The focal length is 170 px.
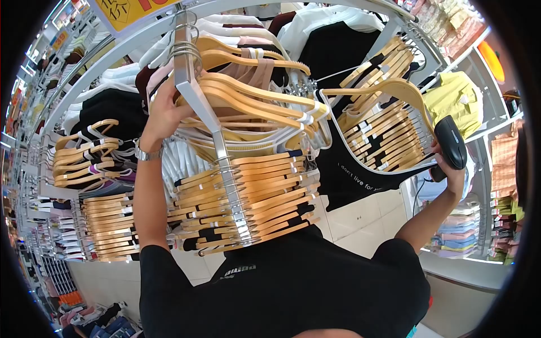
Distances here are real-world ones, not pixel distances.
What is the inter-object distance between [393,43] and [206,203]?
25.93 inches

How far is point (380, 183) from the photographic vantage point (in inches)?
16.26

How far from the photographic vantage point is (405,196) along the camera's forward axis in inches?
51.42

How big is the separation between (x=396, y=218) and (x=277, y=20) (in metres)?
1.872

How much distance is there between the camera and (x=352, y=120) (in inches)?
20.70

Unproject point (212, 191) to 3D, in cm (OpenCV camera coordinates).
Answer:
(-12.2, 5.4, 38.8)

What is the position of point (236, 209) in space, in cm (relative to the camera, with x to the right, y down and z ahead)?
(-4.7, 6.8, 27.7)

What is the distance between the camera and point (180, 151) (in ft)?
2.178

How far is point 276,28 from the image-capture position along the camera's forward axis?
2.005ft

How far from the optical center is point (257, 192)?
0.382 m

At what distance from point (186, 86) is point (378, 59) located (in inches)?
18.36

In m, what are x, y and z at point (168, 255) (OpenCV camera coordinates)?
(-0.197, 0.179, 0.279)

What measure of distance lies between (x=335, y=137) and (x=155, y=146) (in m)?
0.416

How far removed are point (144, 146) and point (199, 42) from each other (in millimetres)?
226

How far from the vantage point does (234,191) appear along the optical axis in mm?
282

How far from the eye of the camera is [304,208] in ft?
1.490

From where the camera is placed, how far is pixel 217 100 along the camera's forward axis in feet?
0.846
